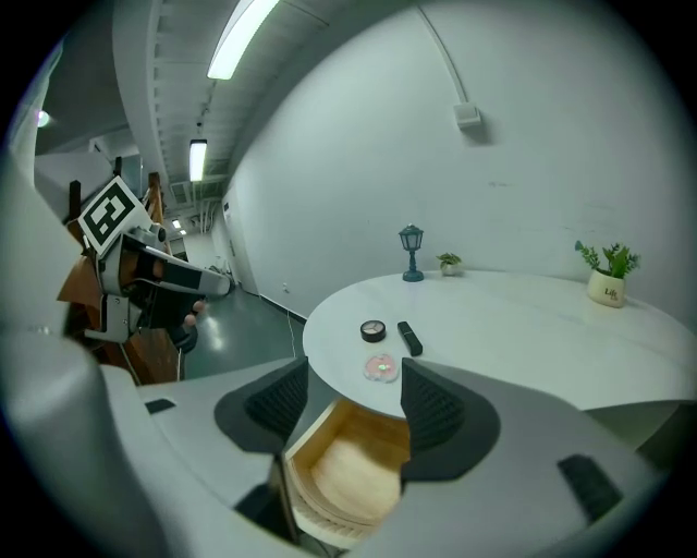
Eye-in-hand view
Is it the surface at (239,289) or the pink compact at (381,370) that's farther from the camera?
The surface at (239,289), by depth.
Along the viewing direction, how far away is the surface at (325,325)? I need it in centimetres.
It's 37.6 cm away.
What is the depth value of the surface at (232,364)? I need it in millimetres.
Somewhere near 1251 mm.
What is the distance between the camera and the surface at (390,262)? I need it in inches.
The camera is 32.7 in from the surface at (390,262).
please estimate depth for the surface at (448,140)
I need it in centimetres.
Somewhere near 47.3 cm.
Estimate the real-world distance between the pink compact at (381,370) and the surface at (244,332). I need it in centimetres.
I get 211.4 cm.
